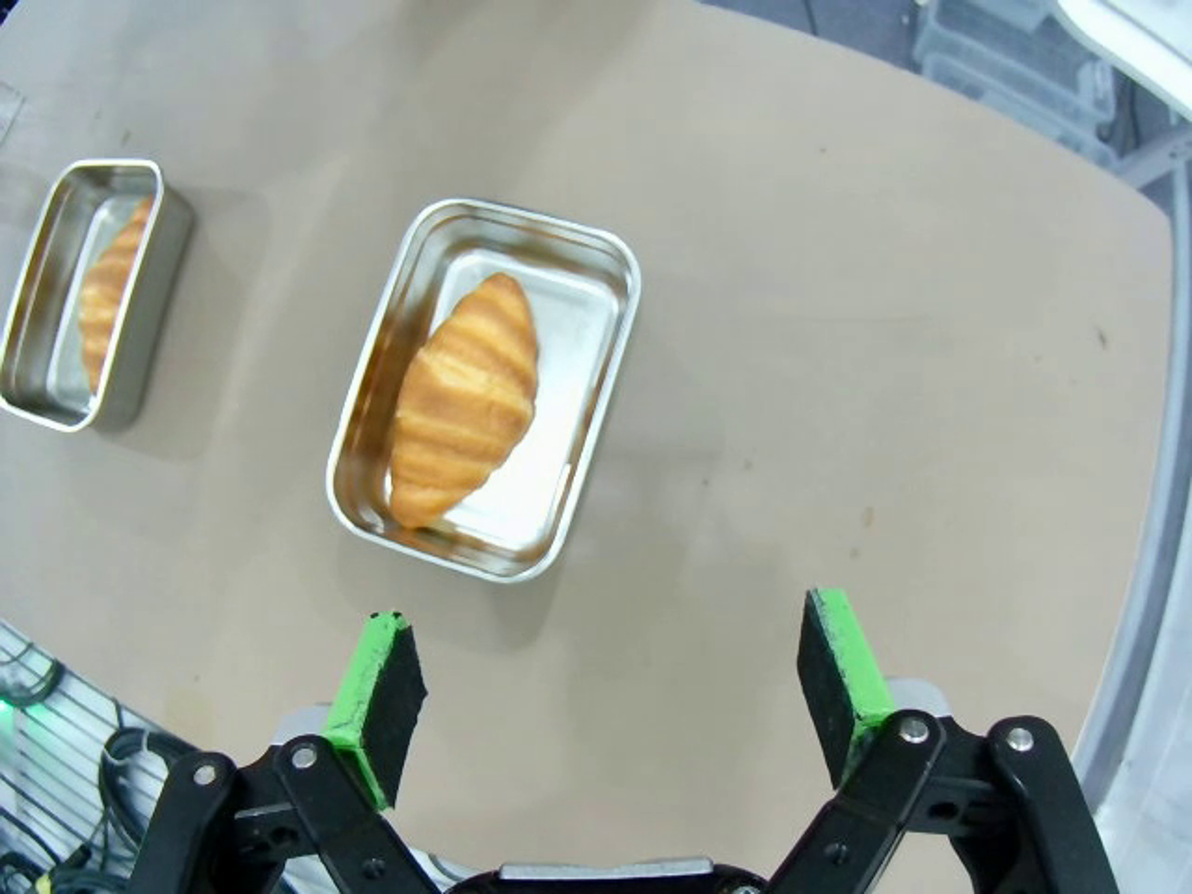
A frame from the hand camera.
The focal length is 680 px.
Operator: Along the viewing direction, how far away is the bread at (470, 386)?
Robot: 33.6 centimeters
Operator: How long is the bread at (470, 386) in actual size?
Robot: 11.7 centimeters
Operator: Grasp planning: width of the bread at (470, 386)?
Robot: 7.0 centimeters
